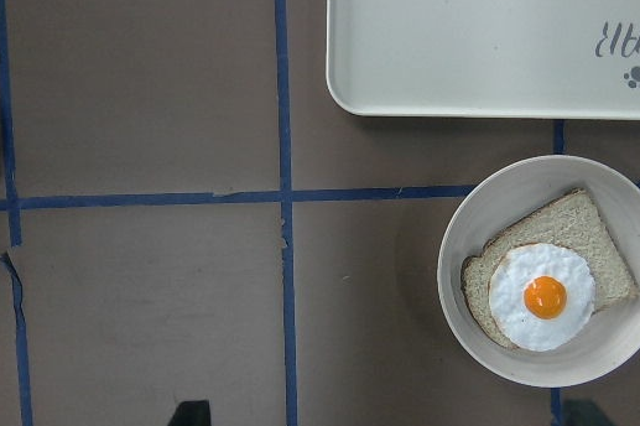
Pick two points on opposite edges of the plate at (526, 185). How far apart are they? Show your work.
Real size ~ 19.6 cm
Edges: (553, 156), (553, 385)
Size in the image = 385 - 156 = 229 px
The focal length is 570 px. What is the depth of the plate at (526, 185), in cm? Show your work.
Depth = focal length * real size / size in the image = 570 * 19.6 / 229 = 48.8 cm
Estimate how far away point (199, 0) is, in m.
0.49
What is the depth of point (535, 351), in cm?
49.9
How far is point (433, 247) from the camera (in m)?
0.51
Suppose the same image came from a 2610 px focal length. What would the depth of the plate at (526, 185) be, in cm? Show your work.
Depth = focal length * real size / size in the image = 2610 * 19.6 / 229 = 223.4 cm
